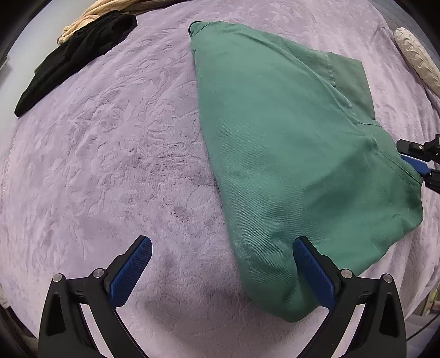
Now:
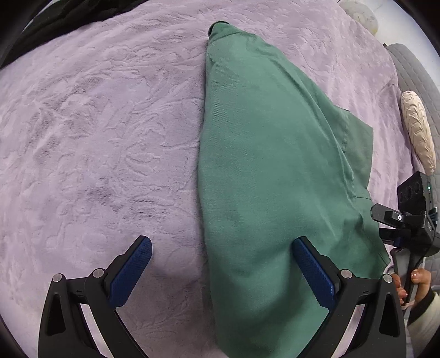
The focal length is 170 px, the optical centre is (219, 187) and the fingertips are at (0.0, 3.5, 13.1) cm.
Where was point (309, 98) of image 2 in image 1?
[279, 49]
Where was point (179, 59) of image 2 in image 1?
[174, 60]
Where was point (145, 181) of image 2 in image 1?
[164, 143]
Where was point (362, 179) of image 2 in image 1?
[366, 109]
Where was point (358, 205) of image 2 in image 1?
[366, 130]
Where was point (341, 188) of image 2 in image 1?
[339, 113]
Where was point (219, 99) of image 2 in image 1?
[202, 72]
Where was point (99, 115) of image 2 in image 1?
[124, 112]
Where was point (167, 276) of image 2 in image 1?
[189, 214]
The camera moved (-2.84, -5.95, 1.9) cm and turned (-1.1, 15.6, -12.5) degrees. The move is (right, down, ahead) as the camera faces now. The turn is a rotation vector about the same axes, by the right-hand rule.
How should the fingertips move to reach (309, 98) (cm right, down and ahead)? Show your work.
In image 1: (279, 49)
Lens distortion: too large to triangulate
Depth by eye: about 13.0 cm
Right of the camera: about 8.6 cm
Down from the camera: about -8.5 cm
From the fingertips = (right, down, depth) - fingertips = (8.6, -8.5, 13.0) - (0.0, 3.5, 13.1) = (8.6, -12.0, -0.1) cm
Is that point where the fingertips would close? no
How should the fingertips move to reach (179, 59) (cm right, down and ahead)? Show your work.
In image 1: (174, 60)
Lens distortion: too large to triangulate
Depth by eye: about 15.4 cm
Right of the camera: about -4.7 cm
Down from the camera: about -15.1 cm
From the fingertips = (right, down, depth) - fingertips = (-4.7, -15.1, 15.4) - (0.0, 3.5, 13.1) = (-4.7, -18.6, 2.3) cm
Is that point where the fingertips would close? no
